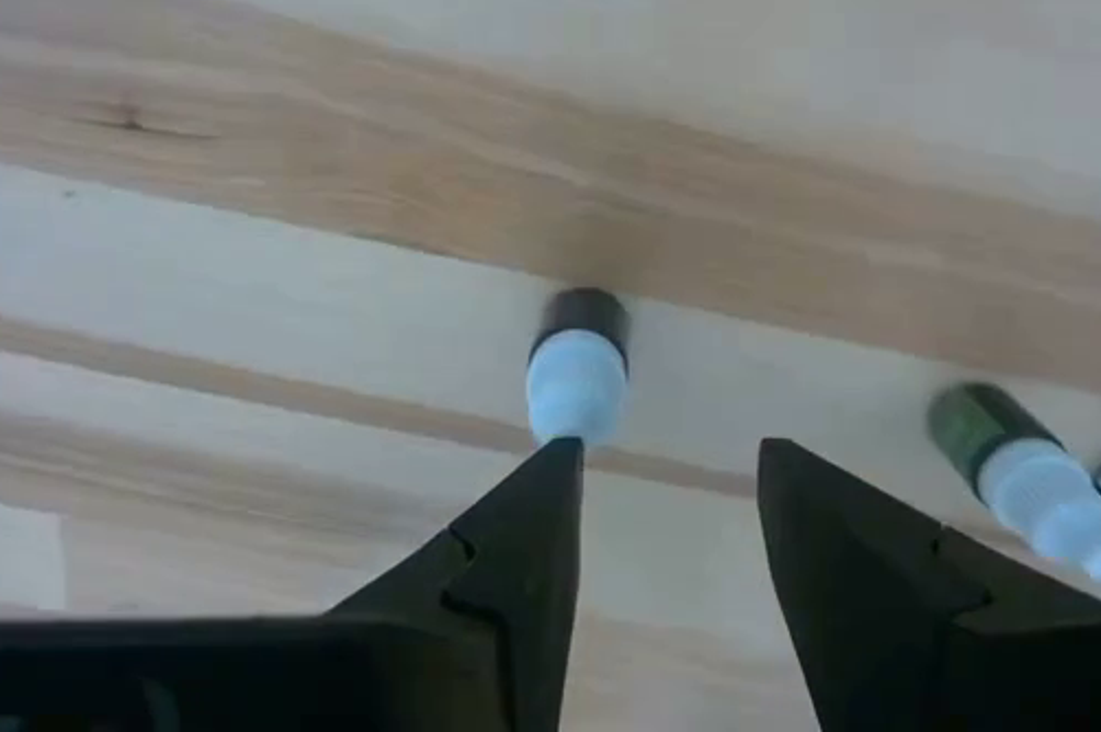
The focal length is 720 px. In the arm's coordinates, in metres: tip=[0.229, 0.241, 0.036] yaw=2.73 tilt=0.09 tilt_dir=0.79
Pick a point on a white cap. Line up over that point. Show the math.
White cap: pixel (575, 371)
Where the gripper would land: (658, 325)
Offset right in the image ≈ -0.016 m
Offset up in the image ≈ 0.006 m (as if seen from straight overhead; perspective puts the point's pixel below the landing spot)
Image right, in the arm's axes = (cos(yaw), sin(yaw)) = (cos(2.73), sin(2.73)) = (-0.916, 0.400)
Image up, in the arm's axes = (-sin(yaw), cos(yaw)) = (-0.400, -0.916)
Move = offset right * image right + offset up * image up = -0.016 * (-0.916, 0.400) + 0.006 * (-0.400, -0.916) = (0.012, -0.012) m
Target = tip + move = (0.229, 0.241) + (0.012, -0.012) = (0.241, 0.229) m
Distance to move = sqrt(0.012^2 + (-0.012)^2) = 0.017 m
Lined up already (within 0.02 m)? 0.017 < 0.02, so yes
